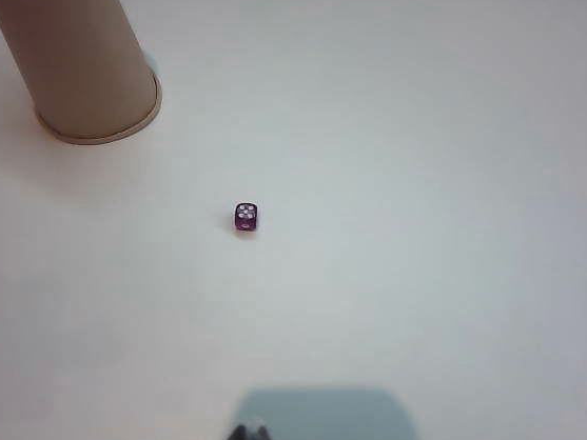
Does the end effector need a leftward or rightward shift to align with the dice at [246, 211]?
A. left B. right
A
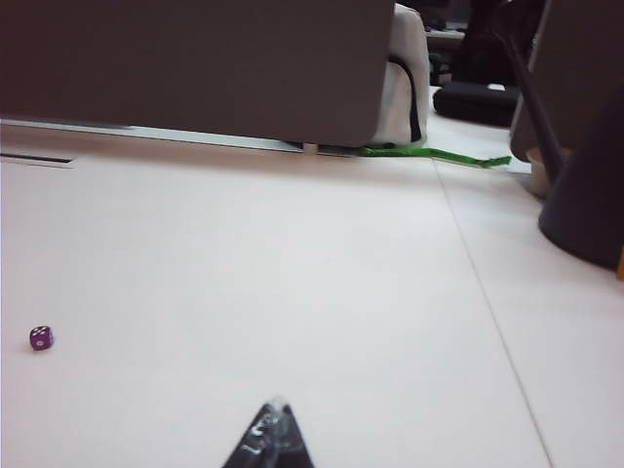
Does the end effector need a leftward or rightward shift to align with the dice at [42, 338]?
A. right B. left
B
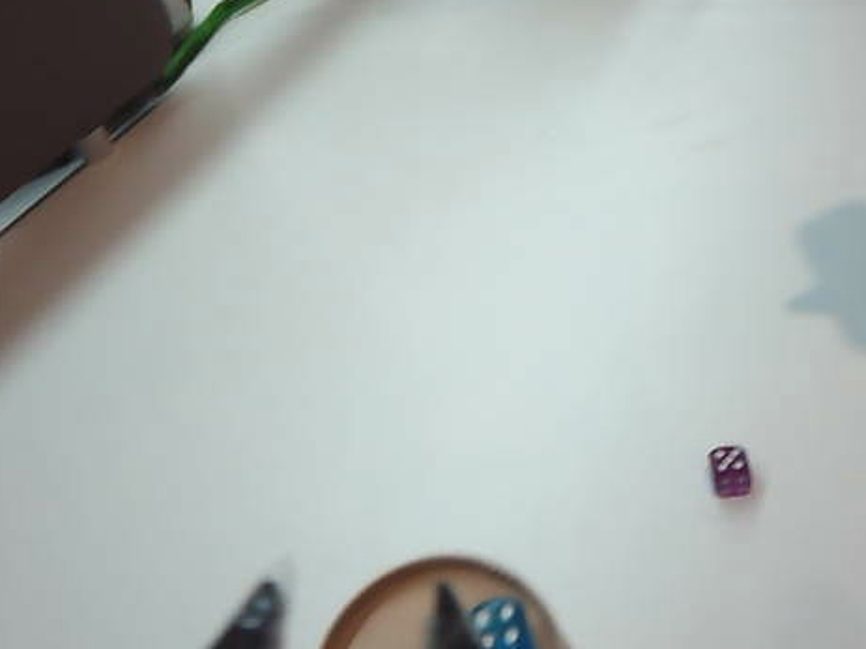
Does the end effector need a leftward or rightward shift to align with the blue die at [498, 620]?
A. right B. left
A
